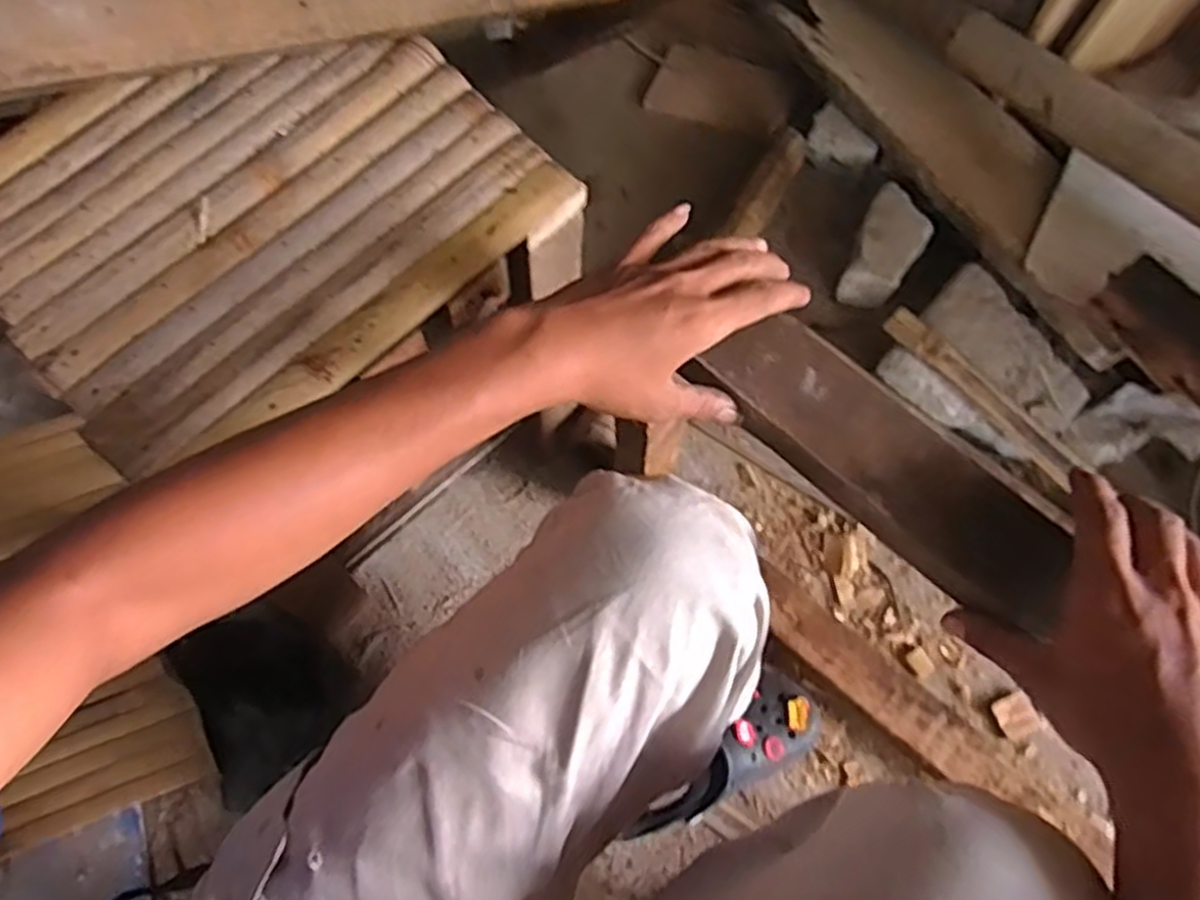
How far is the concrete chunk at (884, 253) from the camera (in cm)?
96.8
